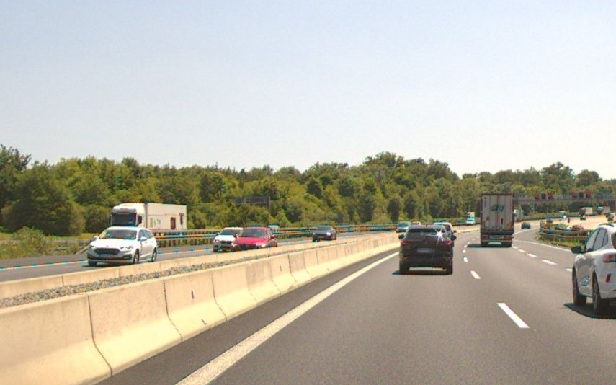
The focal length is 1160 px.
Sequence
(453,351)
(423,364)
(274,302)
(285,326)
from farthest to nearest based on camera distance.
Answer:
(274,302) → (285,326) → (453,351) → (423,364)

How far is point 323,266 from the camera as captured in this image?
3713 centimetres

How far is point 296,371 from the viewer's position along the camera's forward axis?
12464mm

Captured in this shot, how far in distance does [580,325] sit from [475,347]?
4.02 m

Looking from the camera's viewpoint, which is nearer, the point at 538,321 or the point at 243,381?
the point at 243,381

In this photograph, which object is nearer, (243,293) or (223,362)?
(223,362)

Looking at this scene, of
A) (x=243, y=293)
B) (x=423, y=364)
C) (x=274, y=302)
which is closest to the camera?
(x=423, y=364)

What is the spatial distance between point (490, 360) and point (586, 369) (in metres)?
1.26

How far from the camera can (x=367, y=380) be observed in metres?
11.6

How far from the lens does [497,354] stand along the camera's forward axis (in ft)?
47.3

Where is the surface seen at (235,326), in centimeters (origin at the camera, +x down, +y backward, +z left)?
(197, -1810, 110)

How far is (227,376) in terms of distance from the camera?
472 inches

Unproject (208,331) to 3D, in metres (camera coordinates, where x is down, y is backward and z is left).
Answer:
(1.92, -17.13, 1.43)

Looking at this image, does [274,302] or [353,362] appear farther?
[274,302]

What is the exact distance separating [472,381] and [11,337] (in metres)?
4.53

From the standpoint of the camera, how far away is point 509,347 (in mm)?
14872

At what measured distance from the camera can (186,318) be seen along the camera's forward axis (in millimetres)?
16217

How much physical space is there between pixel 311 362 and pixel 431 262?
2377cm

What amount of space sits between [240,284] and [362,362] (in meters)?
8.11

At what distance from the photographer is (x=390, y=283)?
104ft

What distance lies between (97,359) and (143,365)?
49.8 inches

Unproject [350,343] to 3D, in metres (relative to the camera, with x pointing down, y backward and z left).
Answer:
(1.91, -15.49, -0.56)

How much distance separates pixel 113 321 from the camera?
12.8 metres
